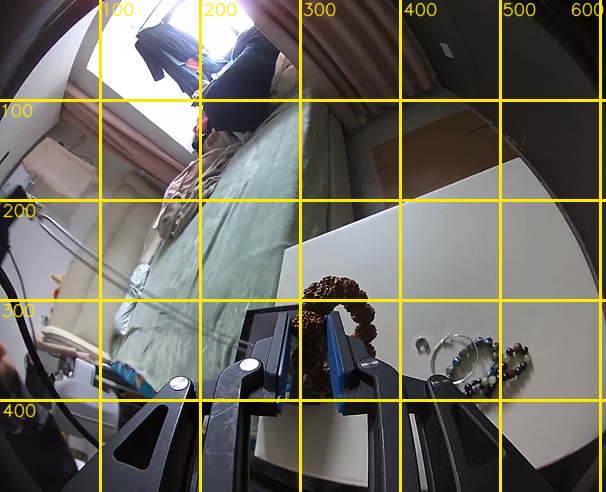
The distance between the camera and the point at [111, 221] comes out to 1.66 m.
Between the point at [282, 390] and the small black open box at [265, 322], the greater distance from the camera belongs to the small black open box at [265, 322].
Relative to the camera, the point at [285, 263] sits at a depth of 0.42 m.
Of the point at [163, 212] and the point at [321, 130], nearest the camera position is the point at [321, 130].
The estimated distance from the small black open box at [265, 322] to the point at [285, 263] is 0.14 m.
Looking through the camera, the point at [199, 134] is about 1.76 m away.
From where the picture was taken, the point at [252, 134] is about 1.37 m away.
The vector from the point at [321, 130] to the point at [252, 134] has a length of 0.65 m.
